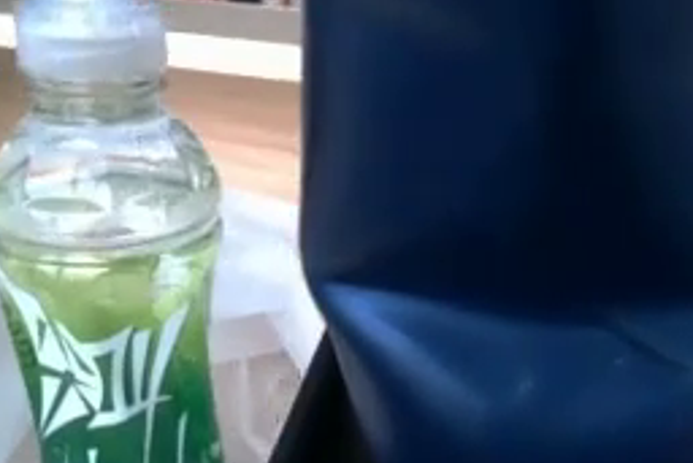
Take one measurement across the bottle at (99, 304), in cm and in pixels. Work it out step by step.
Real size ≈ 5.6 cm
Endpoints: (3, 310), (209, 299)
Size in the image = sqrt((209 - 3)^2 + (310 - 299)^2) = 206 px
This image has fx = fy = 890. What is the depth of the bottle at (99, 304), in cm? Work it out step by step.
Distance = focal length * real size / size in the image = 890 * 5.6 / 206 = 24.2 cm
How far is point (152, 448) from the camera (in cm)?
27.1
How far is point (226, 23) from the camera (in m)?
0.50
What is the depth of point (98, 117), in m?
0.24
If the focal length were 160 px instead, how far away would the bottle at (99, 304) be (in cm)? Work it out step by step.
Distance = focal length * real size / size in the image = 160 * 5.6 / 206 = 4.3 cm
